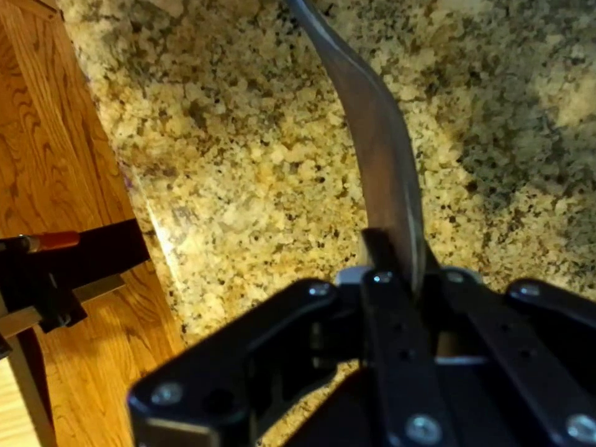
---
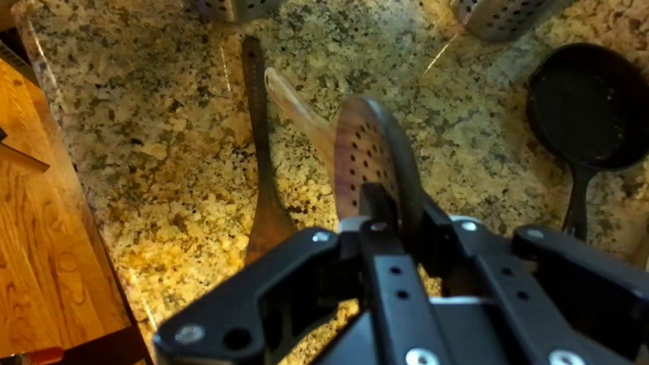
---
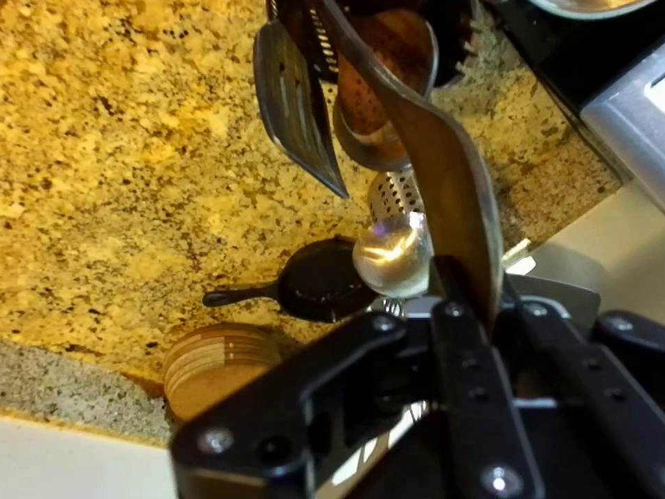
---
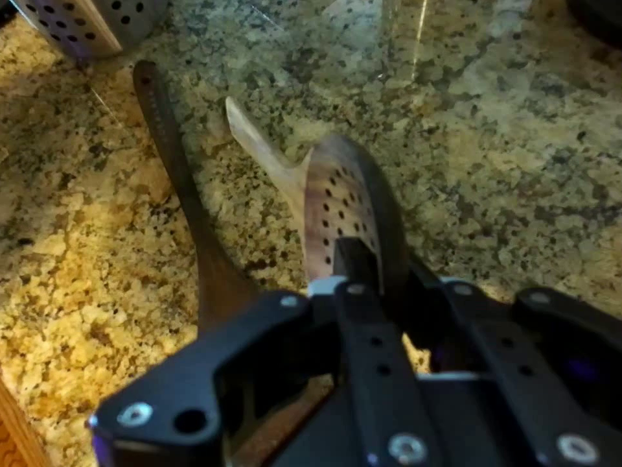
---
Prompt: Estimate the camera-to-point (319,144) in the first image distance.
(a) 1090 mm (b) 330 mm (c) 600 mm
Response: (b)

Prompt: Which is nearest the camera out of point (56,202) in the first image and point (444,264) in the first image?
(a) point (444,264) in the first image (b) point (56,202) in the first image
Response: (a)

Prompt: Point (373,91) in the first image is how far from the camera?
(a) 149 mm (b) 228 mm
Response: (a)

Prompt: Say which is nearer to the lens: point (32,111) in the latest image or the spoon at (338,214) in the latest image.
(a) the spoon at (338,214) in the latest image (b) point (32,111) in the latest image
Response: (a)

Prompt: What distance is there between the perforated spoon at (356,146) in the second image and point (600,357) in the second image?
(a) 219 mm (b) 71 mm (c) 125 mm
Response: (c)

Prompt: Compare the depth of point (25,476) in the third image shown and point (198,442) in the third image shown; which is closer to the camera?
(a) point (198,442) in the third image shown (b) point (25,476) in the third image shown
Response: (a)

